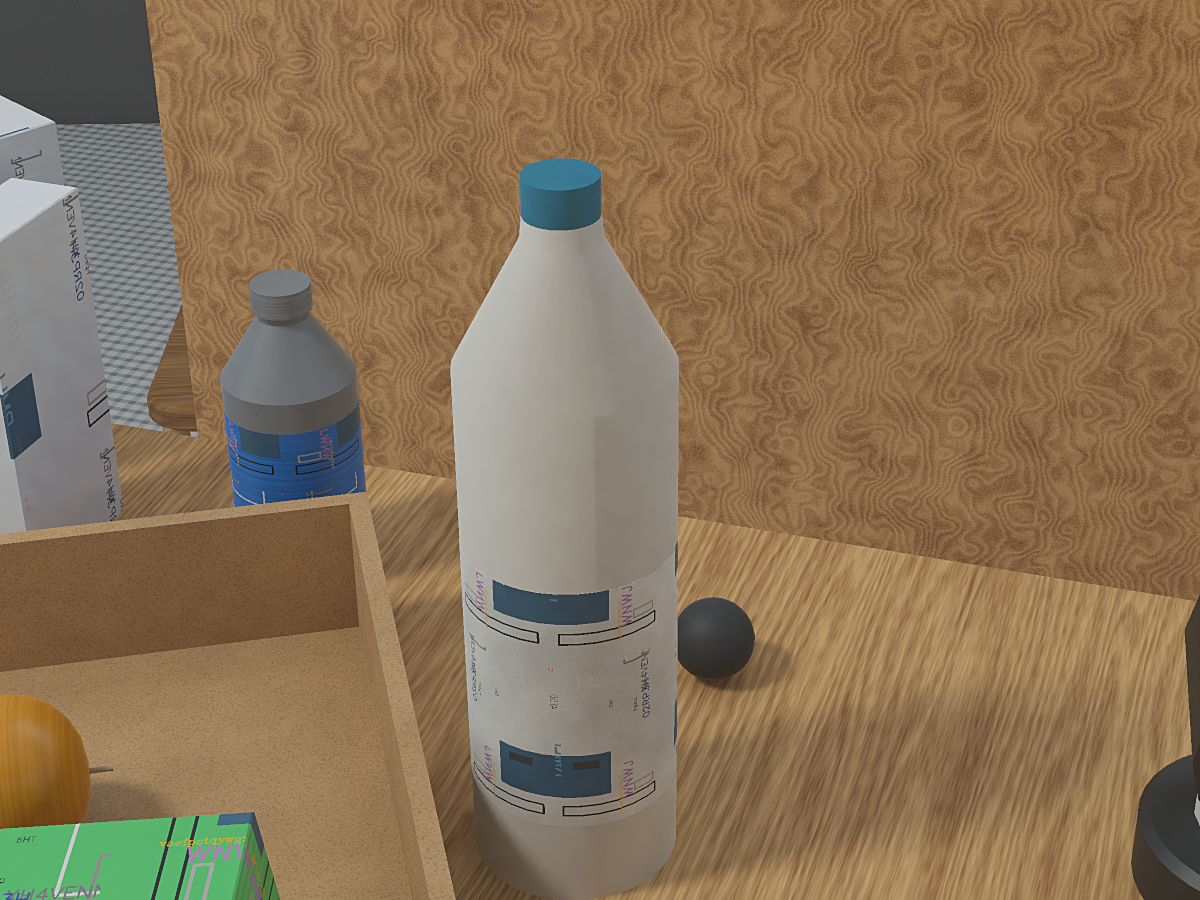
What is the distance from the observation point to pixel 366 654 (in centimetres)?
105.5

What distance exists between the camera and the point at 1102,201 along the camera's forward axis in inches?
50.82

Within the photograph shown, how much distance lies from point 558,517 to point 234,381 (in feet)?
0.991

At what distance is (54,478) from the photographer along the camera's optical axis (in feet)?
3.694

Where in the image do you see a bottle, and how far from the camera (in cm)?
[290,401], 106.3 cm

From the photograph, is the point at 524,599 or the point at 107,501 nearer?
the point at 524,599

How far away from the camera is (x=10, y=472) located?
109.3cm

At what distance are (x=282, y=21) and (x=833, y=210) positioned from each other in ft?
1.233

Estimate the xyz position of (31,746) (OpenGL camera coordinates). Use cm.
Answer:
(-23.5, -12.3, -90.5)

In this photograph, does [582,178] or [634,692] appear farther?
[634,692]

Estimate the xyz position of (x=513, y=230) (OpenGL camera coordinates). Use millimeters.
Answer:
(-56, 143, -1429)

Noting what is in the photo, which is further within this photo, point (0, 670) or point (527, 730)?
point (0, 670)

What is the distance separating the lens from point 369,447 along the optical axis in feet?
5.098

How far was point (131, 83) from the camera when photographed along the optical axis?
13.351 feet

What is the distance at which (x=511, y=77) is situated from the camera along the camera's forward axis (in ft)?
4.513

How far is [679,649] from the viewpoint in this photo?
104.1 centimetres

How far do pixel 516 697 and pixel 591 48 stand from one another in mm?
587

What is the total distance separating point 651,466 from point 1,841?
0.277 m
